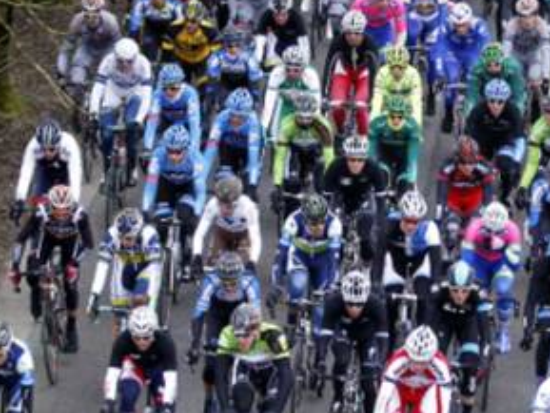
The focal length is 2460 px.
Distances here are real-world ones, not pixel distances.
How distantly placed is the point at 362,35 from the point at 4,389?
335 inches

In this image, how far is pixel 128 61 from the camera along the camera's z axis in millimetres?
27980

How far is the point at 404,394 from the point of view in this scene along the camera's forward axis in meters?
21.0

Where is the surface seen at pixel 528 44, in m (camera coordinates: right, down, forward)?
(3.07, -1.97, 29.77)

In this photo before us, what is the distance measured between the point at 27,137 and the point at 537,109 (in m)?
6.52

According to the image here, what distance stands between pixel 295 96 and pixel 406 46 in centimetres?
395

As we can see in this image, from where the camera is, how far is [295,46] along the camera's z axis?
95.0 feet

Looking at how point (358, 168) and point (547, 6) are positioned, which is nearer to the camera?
point (358, 168)

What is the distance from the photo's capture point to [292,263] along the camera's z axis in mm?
23947

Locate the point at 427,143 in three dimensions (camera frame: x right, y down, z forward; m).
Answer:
(1.89, -0.78, 30.51)

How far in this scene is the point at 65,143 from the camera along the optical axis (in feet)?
83.8

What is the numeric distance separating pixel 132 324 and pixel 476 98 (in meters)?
7.69

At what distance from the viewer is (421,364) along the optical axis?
2095 centimetres

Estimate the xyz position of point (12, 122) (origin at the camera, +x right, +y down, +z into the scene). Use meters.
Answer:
(-3.38, -1.08, 31.95)

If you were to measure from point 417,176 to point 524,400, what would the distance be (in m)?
5.84

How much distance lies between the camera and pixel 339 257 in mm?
24420

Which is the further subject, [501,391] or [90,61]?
[90,61]

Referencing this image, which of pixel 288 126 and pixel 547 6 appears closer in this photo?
pixel 288 126

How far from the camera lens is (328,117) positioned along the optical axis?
28.6 metres

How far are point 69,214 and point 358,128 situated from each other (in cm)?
513

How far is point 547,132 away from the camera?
86.4ft
